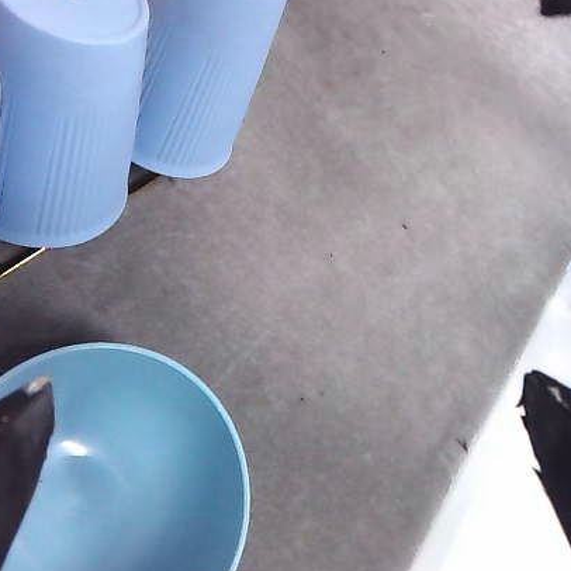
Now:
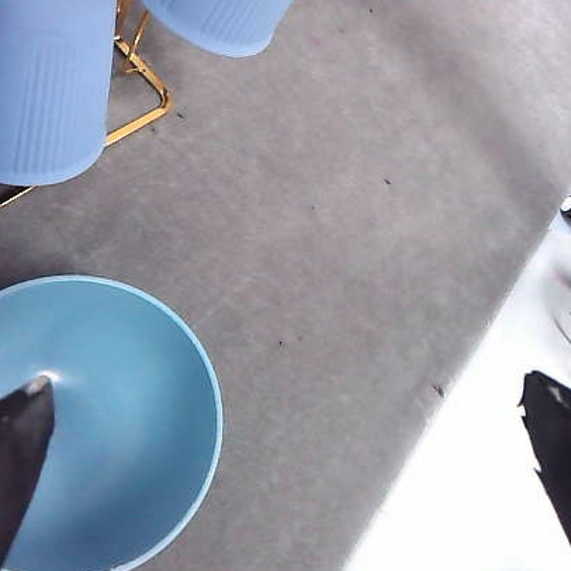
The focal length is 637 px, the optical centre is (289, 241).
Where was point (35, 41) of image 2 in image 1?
[63, 110]
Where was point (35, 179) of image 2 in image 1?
[58, 241]
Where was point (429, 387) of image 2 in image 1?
[453, 442]
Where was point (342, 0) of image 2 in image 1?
[355, 42]
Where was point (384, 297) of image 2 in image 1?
[405, 347]
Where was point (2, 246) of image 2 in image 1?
[20, 307]
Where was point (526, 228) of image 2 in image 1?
[544, 270]
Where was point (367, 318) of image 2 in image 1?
[389, 370]
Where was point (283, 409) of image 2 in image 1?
[306, 470]
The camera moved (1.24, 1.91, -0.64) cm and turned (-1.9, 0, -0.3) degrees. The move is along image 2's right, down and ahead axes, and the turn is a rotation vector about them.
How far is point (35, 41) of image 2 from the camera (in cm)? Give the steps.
Same point in image 1: (63, 110)
Lens distortion: small
Corrected for the turn = (63, 110) rotated by (1.9, 0, 0.3) degrees = (62, 87)
Parallax in y = 87 - 41 = 46 px
Pixels from centre = 87 - 241 = -154 px
Depth = (focal length × move down - pixels from centre × move ahead) / parallax = (637 × 1.91 - (-154) × (-0.64)) / 46 = (1216.67 - 98.56) / 46 = 1118.11 / 46 = 24.3 cm
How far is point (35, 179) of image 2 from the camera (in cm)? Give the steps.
Same point in image 1: (58, 241)
Lens distortion: small
Corrected for the turn = (58, 241) rotated by (1.9, 0, 0.3) degrees = (58, 219)
Parallax in y = 219 - 179 = 40 px
Pixels from centre = 219 - 241 = -22 px
Depth = (focal length × move down - pixels from centre × move ahead) / parallax = (637 × 1.91 - (-22) × (-0.64)) / 40 = (1216.67 - 14.08) / 40 = 1202.59 / 40 = 30.1 cm
